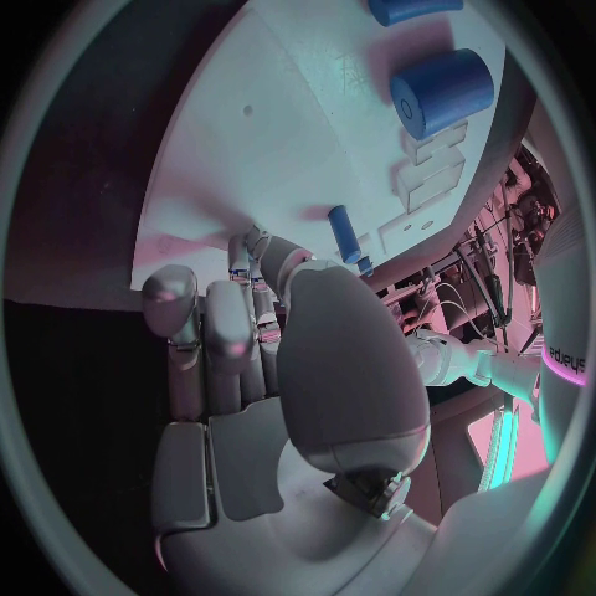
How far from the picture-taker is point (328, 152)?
94 millimetres

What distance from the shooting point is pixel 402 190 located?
12.5cm

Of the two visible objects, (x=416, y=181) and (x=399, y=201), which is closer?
(x=416, y=181)

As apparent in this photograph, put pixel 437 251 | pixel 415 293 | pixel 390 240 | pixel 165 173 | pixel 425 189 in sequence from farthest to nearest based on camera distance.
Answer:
pixel 415 293
pixel 437 251
pixel 390 240
pixel 425 189
pixel 165 173

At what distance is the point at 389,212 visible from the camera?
0.567 ft

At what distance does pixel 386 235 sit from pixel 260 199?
18.6cm

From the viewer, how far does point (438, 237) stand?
1.027 ft

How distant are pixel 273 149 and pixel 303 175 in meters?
0.03

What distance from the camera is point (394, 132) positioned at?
84 millimetres

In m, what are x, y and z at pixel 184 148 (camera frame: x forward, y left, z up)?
(0.060, 0.054, 0.060)

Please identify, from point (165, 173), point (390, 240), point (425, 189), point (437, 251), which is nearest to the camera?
point (165, 173)

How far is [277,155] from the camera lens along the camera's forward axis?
8.8cm

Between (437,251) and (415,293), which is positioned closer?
(437,251)

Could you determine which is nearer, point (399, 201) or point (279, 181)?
point (279, 181)

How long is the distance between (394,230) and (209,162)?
0.23 meters

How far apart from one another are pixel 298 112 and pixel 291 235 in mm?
96

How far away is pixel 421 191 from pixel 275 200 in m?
0.14

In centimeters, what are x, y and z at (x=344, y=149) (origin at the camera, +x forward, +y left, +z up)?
(9.4, -3.5, 8.1)

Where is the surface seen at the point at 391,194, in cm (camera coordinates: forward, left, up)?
(14.5, -10.3, 8.7)

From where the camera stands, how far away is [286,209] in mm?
129

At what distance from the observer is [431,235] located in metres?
0.27

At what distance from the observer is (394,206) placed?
165mm
